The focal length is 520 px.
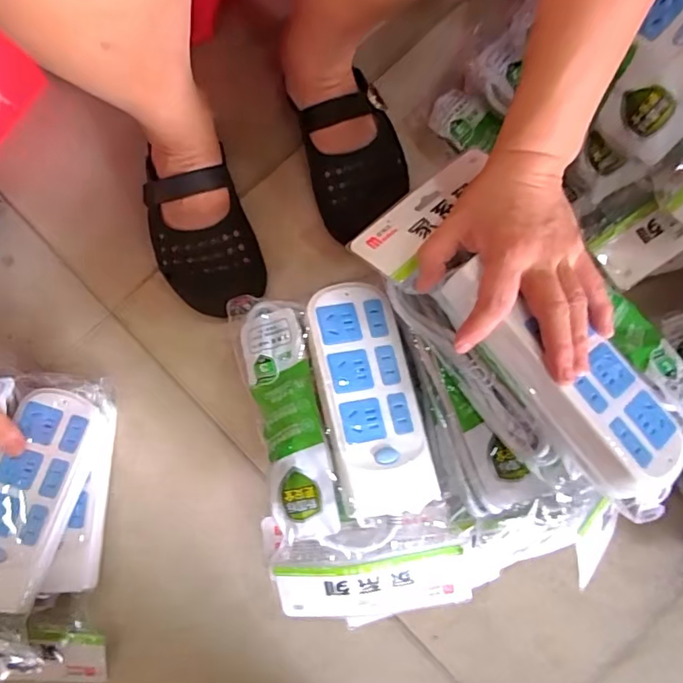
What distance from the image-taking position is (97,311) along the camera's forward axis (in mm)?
549

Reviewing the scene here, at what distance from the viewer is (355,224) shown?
0.551 metres

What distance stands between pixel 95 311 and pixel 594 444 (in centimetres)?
48.7

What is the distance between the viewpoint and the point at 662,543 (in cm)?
50.6

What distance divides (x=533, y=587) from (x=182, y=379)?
15.97 inches

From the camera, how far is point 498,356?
36.6 centimetres

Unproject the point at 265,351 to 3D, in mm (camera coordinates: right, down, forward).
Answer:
(-65, 11, 434)

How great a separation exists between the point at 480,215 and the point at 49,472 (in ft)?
1.339

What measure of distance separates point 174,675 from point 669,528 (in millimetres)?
498

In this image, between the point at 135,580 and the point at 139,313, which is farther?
the point at 139,313

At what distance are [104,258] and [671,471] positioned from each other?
0.550 m

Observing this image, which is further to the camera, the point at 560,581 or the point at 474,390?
the point at 560,581

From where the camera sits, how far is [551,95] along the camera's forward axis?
0.348m

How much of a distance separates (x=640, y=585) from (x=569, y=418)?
11.07 inches

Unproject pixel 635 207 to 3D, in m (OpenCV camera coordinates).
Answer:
(0.260, -0.115, 0.497)

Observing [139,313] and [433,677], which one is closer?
[433,677]

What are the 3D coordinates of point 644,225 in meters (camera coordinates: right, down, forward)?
(0.271, -0.100, 0.499)

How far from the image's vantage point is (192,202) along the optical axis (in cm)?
51.7

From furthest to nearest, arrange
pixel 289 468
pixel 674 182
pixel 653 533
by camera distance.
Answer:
pixel 653 533 > pixel 674 182 > pixel 289 468

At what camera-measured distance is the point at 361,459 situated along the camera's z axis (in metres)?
0.398

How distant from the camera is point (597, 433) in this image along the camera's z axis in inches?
12.98

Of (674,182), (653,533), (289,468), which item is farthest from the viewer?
(653,533)

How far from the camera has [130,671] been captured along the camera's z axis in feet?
1.416
